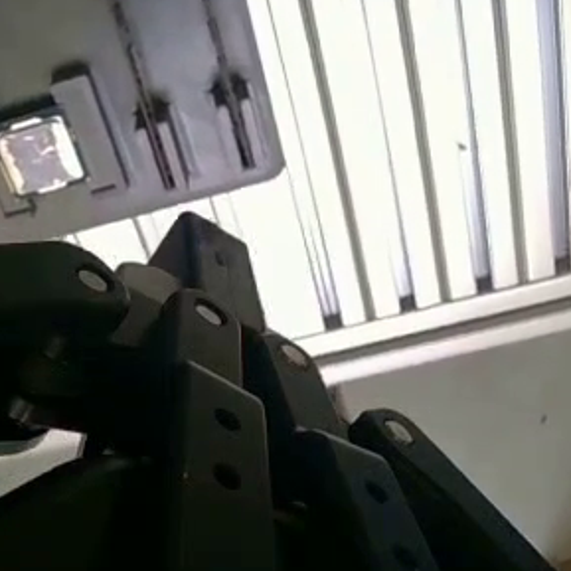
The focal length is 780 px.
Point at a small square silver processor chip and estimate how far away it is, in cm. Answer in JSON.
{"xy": [40, 159], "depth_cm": 34.9}
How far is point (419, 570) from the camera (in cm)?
8.0
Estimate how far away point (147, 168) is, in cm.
35.7
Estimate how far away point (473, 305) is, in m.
0.407
